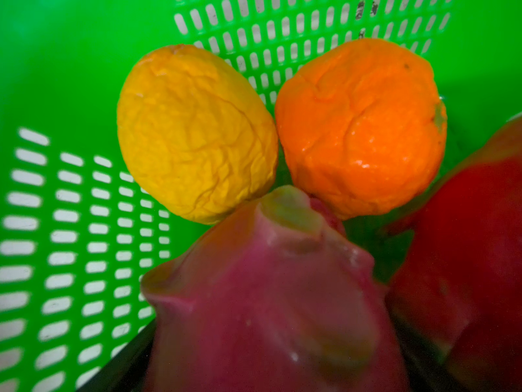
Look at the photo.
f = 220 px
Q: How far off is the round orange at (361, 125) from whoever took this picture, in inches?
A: 2.8in
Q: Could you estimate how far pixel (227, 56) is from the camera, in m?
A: 0.110m
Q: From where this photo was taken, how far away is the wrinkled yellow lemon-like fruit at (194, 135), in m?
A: 0.080m
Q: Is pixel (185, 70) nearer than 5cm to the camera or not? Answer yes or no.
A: No
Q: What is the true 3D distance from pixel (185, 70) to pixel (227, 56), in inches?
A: 1.5in
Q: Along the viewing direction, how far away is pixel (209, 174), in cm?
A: 8.3cm
